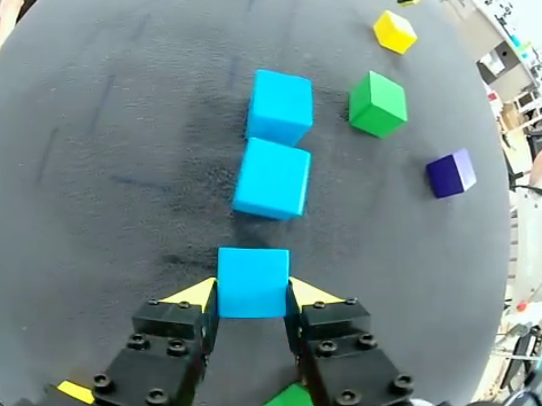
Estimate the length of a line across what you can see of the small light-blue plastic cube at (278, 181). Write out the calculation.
Real size ≈ 3.0 cm
Edge pixels: (240, 173), (305, 188)
Apparent size = √((305 - 240)² + (188 - 173)²) = 67 px
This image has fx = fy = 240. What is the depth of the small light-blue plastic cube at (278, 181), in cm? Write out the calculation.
Distance from the camera = focal length · real size / apparent size = 240 · 3.0 / 67 = 10.7 cm
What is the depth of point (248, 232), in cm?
13.0
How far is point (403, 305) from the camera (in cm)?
13.3
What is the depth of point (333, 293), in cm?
12.9
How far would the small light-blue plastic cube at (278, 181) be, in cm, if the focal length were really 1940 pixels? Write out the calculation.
Distance from the camera = focal length · real size / apparent size = 1940 · 3.0 / 67 = 86.9 cm
